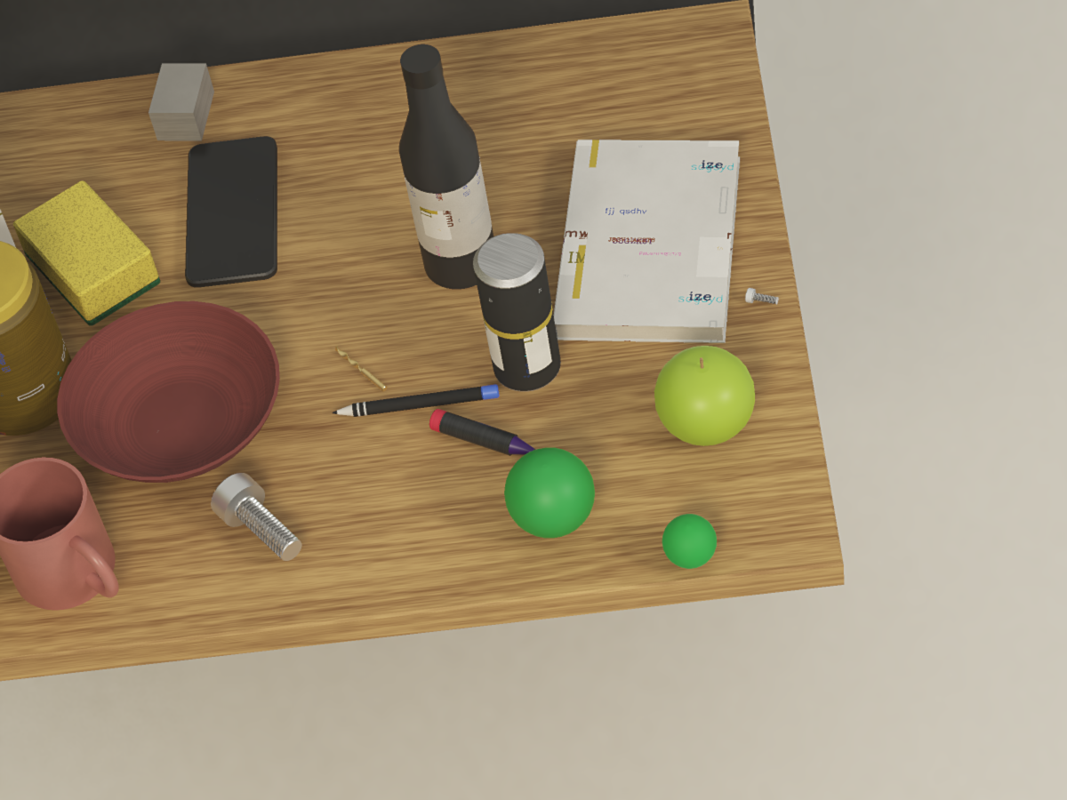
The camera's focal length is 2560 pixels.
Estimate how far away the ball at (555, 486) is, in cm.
184.9
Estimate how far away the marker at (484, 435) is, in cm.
201.0
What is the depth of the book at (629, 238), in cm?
205.7
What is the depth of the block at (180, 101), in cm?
223.6
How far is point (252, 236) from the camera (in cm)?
210.3
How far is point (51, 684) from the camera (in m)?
2.76
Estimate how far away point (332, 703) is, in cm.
270.9
